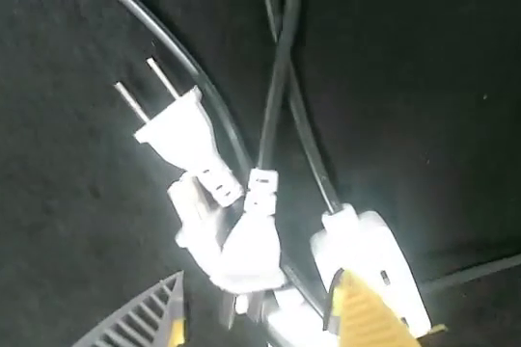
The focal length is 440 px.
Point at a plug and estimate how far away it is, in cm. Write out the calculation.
Location: (180, 134)
Opposite edges: (152, 147), (211, 122)
Apparent size = √((211 - 152)² + (147 - 122)²) = 64 px
Physical size ≈ 2.2 cm
Distance from the camera = focal length · physical size / apparent size = 440 · 2.2 / 64 = 15.1 cm
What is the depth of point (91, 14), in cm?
14.5
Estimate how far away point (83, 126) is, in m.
0.158
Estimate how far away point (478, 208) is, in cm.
16.0
